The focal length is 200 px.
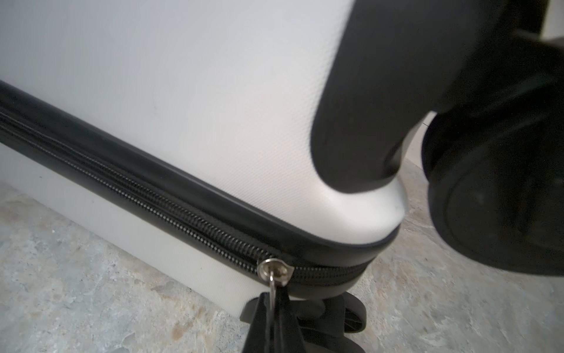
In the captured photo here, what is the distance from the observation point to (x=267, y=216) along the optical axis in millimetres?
82

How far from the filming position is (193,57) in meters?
0.065

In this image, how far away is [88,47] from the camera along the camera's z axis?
0.078 metres

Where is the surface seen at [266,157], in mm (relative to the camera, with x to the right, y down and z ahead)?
(-3, -9, 70)

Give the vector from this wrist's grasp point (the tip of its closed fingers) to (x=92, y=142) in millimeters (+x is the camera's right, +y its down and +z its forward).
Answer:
(-90, -70, 2)

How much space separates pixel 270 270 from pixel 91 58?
11.0cm

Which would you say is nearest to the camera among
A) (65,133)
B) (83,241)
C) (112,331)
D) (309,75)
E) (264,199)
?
(309,75)

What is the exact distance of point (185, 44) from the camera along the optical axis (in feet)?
0.211

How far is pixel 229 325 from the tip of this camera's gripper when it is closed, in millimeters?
116

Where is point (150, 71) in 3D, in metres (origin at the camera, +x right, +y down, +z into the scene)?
(-0.046, -0.038, 0.072)

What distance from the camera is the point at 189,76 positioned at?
0.222 ft

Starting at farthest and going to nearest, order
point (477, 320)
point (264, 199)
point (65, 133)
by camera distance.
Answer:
1. point (477, 320)
2. point (65, 133)
3. point (264, 199)

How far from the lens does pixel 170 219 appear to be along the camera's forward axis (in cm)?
9.5

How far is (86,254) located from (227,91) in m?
0.228

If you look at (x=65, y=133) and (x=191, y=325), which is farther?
(x=191, y=325)

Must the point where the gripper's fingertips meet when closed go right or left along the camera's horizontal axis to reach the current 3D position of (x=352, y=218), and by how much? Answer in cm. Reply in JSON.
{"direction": "right", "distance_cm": 2.9}

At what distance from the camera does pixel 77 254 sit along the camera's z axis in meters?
0.188

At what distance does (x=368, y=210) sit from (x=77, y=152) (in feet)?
0.466

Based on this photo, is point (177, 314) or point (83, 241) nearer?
point (177, 314)

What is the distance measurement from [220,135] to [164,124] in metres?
0.026

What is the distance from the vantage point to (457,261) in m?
0.305

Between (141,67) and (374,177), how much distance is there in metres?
0.092

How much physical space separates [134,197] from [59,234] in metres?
0.182

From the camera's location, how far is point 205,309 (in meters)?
0.183

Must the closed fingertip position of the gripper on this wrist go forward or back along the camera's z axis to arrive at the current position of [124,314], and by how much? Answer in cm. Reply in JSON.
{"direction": "forward", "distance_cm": 7.2}

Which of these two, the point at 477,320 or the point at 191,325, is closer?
the point at 191,325

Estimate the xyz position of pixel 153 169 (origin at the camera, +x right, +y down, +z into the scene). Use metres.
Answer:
(-0.055, -0.006, 0.090)
